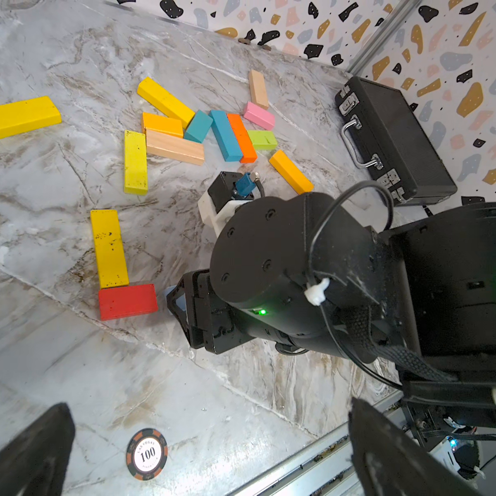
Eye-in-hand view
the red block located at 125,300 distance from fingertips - 22.3 cm.
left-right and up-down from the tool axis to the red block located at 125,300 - Left by 9.0 cm; down by 8.5 cm.
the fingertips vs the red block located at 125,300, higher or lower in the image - Lower.
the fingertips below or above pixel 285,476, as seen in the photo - Above.
